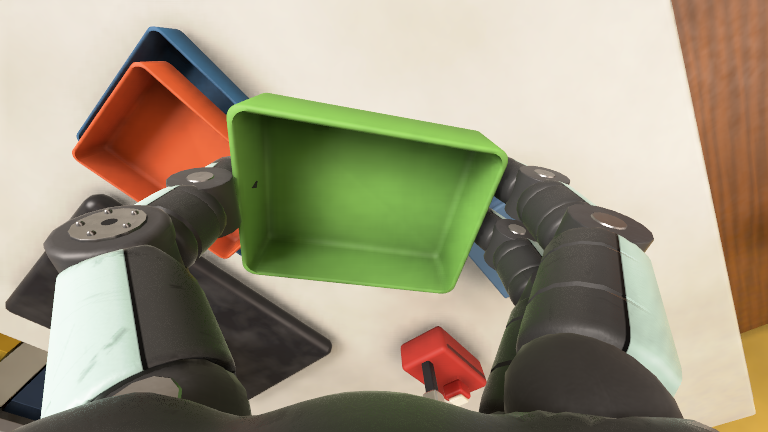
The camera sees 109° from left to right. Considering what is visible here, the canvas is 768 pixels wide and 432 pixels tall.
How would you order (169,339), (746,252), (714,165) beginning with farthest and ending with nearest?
(746,252)
(714,165)
(169,339)

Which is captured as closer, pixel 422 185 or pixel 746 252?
pixel 422 185

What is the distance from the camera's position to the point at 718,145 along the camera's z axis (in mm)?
1114

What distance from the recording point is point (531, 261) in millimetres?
117

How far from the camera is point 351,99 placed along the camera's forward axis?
29.4 centimetres

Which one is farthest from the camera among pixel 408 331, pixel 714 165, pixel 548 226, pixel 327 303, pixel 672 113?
pixel 714 165

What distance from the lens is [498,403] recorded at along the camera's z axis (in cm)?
7.0

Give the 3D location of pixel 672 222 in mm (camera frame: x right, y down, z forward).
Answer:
(409, 9, 390)

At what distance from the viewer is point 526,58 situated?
28.0 centimetres

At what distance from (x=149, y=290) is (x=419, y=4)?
298 mm

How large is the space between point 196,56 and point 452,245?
0.279 metres

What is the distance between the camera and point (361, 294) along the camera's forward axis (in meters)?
0.442

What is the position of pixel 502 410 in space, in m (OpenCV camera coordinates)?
(0.029, 0.048, 0.068)

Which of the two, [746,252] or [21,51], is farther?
[746,252]

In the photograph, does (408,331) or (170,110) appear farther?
(408,331)

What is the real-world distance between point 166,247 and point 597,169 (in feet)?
1.406

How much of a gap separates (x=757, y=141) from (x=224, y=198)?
1885 millimetres

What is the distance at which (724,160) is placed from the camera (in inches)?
45.23

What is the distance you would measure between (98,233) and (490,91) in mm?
322

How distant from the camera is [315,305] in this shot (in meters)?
0.451

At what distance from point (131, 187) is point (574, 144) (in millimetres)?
481

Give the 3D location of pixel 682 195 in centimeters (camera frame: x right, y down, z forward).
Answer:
(39.9, -2.7, 36.8)

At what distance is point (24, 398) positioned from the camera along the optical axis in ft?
3.128
